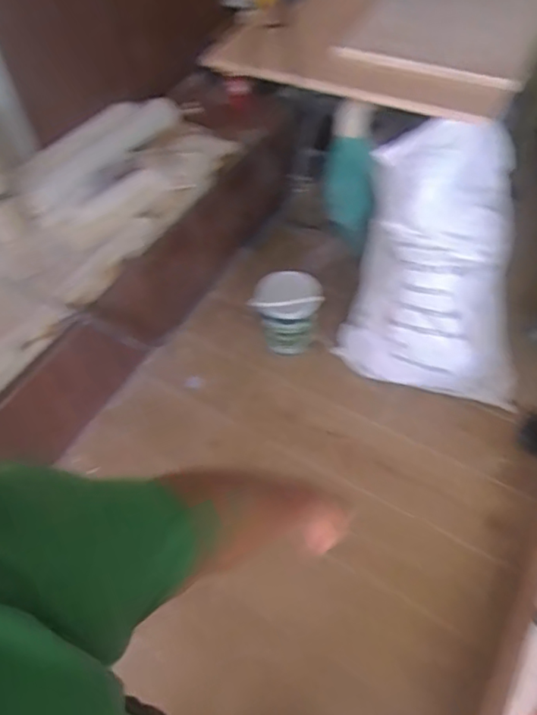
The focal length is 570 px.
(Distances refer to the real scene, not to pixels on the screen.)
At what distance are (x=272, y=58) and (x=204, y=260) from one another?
0.76 meters

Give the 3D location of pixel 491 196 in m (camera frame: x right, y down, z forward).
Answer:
(0.515, -0.373, 1.308)

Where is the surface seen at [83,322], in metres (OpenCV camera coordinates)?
(-0.461, -0.088, 1.411)

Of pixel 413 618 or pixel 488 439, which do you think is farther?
pixel 488 439

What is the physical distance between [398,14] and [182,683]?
1535mm

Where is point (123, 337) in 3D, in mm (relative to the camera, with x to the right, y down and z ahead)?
(-392, -54, 1525)

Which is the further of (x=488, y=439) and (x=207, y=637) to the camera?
(x=488, y=439)

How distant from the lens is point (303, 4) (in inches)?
50.02

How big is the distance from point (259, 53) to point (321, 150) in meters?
0.59

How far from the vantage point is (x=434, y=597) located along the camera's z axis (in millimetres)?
1358

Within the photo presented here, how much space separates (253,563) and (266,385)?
516 mm

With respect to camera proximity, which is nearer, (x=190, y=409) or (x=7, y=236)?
(x=7, y=236)

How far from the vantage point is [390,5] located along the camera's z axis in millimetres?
1207

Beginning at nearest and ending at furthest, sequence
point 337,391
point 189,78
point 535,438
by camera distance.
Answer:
point 535,438 → point 337,391 → point 189,78

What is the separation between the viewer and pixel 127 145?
1.70 m

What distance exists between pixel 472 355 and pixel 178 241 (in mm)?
933

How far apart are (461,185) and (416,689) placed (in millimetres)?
1114

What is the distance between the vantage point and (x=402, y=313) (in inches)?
57.87

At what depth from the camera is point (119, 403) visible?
5.694 ft

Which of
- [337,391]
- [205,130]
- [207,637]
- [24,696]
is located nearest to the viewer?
[24,696]

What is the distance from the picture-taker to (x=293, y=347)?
171.3 cm

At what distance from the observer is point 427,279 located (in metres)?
1.39

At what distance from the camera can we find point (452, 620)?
1.31 metres
